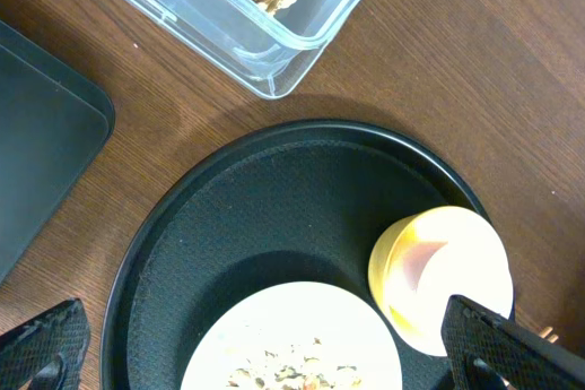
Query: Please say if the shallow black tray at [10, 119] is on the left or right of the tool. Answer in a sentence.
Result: The shallow black tray at [10, 119] is positioned to the gripper's left.
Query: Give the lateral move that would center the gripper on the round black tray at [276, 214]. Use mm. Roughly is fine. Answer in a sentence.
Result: The left-right offset of the round black tray at [276, 214] with respect to the end effector is 7 mm to the right.
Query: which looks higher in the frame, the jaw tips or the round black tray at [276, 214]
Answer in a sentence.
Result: The round black tray at [276, 214] is higher in the frame.
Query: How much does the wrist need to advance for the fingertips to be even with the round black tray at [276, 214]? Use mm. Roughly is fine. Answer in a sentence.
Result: The approach-axis offset between the TCP and the round black tray at [276, 214] is 197 mm.
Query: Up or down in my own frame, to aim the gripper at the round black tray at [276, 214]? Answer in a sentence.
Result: In gripper coordinates, the vertical direction toward the round black tray at [276, 214] is down.
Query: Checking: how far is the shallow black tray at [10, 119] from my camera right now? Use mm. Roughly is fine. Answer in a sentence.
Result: The camera sees the shallow black tray at [10, 119] at a depth of 260 mm.
